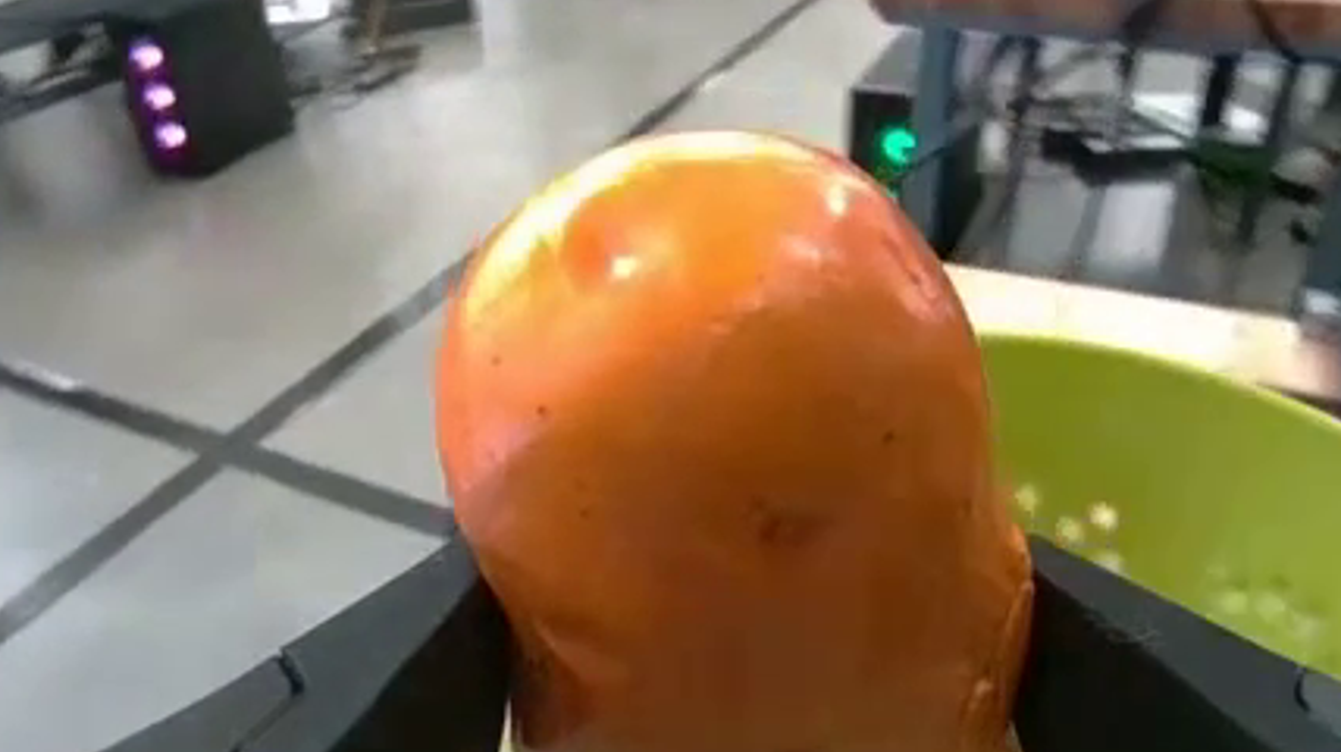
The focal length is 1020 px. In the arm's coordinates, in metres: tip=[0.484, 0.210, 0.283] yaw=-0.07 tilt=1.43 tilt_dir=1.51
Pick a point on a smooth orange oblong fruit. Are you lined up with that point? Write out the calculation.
Smooth orange oblong fruit: at (734, 521)
Where the gripper would land, going straight down: (756, 596)
Gap right in the image ≈ -0.003 m
Gap up in the image ≈ -0.019 m (measured in the arm's xy plane; from this camera angle, the point appears above the landing spot)
Image right, in the arm's axes = (cos(yaw), sin(yaw)) = (cos(-0.07), sin(-0.07)) = (0.998, -0.070)
Image up, in the arm's axes = (-sin(yaw), cos(yaw)) = (0.070, 0.998)
Move = gap right × image right + gap up × image up = -0.003 × (0.998, -0.070) + (-0.019) × (0.070, 0.998) = (-0.004, -0.019) m
Goal = tip + move = (0.484, 0.210) + (-0.004, -0.019) = (0.480, 0.191) m
Length of the move = √((-0.004)² + (-0.019)²) = 0.019 m
Lined up (within 0.02 m)? 0.019 < 0.02, so yes
